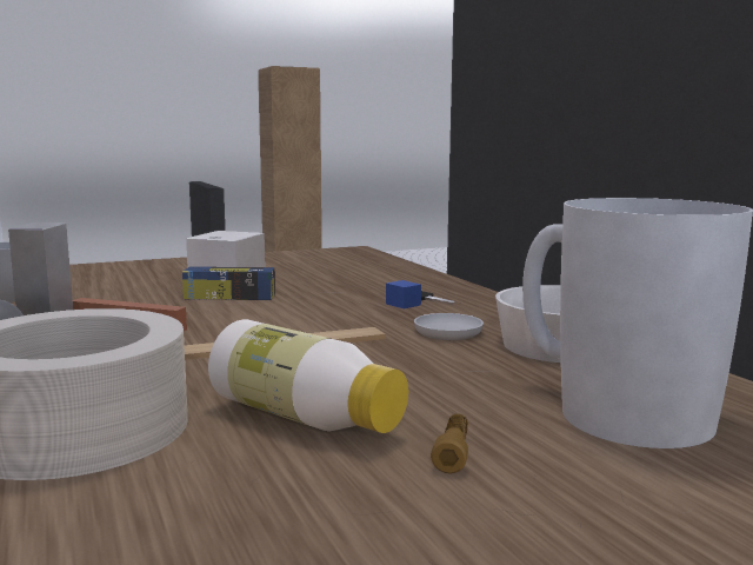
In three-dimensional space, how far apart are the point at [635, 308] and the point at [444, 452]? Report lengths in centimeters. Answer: 10.7
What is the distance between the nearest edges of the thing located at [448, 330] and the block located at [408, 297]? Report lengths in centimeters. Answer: 5.4
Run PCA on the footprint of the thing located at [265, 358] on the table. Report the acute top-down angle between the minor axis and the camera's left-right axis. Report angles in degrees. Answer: 53
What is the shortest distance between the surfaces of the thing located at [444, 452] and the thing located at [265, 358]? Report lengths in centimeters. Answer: 2.0
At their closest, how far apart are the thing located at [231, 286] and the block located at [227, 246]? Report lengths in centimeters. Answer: 5.0
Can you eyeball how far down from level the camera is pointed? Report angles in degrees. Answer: 12
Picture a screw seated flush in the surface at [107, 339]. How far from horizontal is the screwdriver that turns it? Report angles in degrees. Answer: 0
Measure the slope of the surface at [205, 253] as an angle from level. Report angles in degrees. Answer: 90
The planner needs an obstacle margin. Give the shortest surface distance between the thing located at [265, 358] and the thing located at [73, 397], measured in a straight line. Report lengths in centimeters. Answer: 1.2
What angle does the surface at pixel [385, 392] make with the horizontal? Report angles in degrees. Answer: 90
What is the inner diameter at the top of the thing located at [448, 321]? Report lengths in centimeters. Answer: 4.8
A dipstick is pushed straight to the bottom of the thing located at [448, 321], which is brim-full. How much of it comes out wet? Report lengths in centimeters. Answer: 0.6
